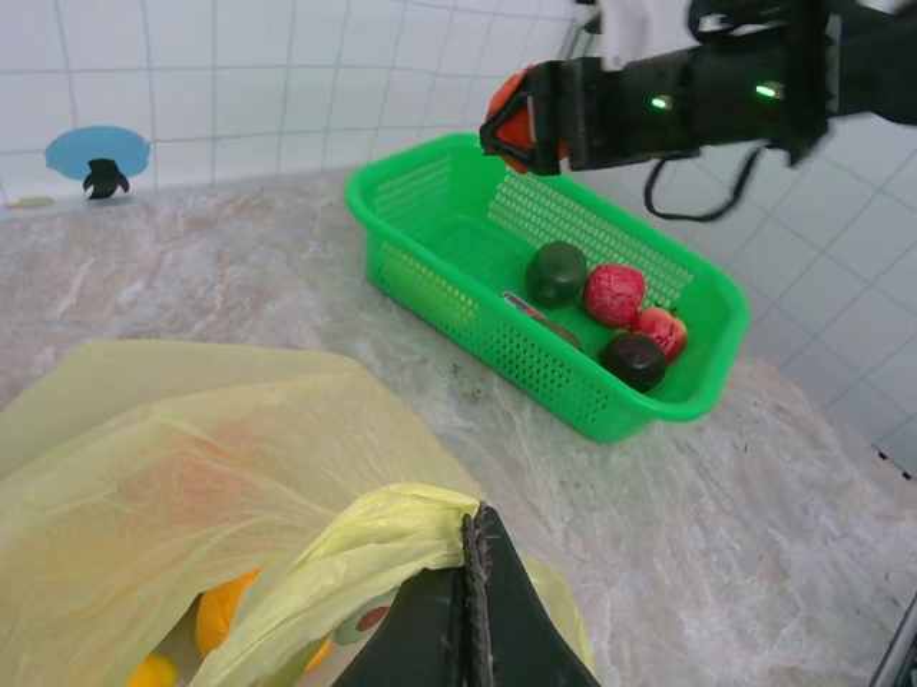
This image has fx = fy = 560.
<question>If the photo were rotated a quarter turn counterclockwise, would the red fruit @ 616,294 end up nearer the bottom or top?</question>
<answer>top</answer>
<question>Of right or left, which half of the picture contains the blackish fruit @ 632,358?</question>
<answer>right</answer>
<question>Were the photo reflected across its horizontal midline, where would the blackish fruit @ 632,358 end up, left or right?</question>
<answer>right</answer>
